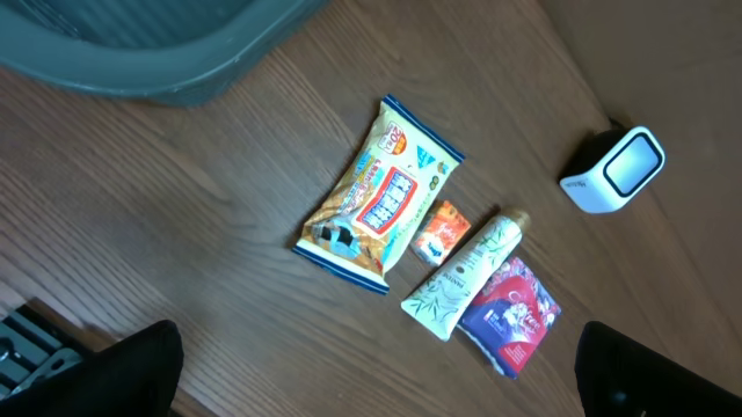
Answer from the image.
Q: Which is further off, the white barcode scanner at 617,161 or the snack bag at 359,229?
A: Comparing how far the white barcode scanner at 617,161 and the snack bag at 359,229 are from the camera, the farther is the white barcode scanner.
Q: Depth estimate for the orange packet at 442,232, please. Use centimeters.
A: The z-distance from the camera to the orange packet at 442,232 is 49.5 centimeters.
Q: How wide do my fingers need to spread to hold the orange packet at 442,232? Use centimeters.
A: Edge to edge, the orange packet at 442,232 spans 5.3 centimeters.
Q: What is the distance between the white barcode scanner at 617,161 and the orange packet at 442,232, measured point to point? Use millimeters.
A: The Euclidean distance from the white barcode scanner at 617,161 to the orange packet at 442,232 measures 292 millimeters.
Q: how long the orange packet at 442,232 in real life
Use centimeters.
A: The maximum extent of the orange packet at 442,232 is roughly 8.1 centimeters.
